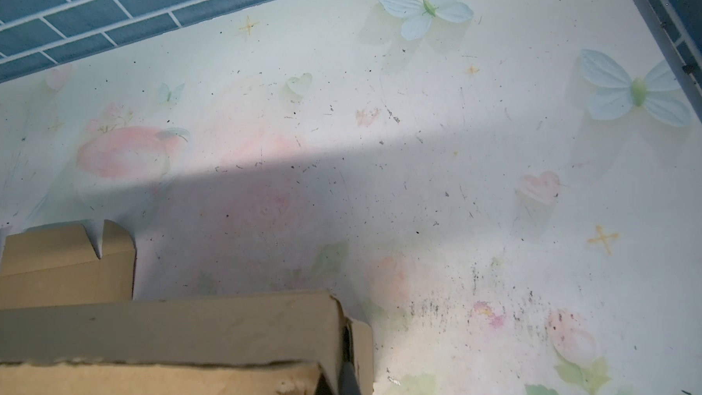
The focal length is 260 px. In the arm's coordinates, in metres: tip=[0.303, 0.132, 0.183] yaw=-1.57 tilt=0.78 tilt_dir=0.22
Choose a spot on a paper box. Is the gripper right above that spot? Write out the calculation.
Paper box: at (53, 271)
Going straight down, the gripper lands at: (369, 335)
Offset right in the image ~ -0.398 m
Offset up in the image ~ 0.070 m
Image right, in the arm's axes = (cos(yaw), sin(yaw)) = (cos(-1.57), sin(-1.57)) = (0.001, -1.000)
Image up, in the arm's axes = (-sin(yaw), cos(yaw)) = (1.000, 0.001)
Move = offset right * image right + offset up * image up = -0.398 * (0.001, -1.000) + 0.070 * (1.000, 0.001) = (0.070, 0.398) m
Target = tip + move = (0.303, 0.132) + (0.070, 0.398) = (0.373, 0.530) m
Length of the move = sqrt(0.070**2 + 0.398**2) = 0.404 m
Lined up (within 0.02 m)? 0.404 >= 0.02, so no
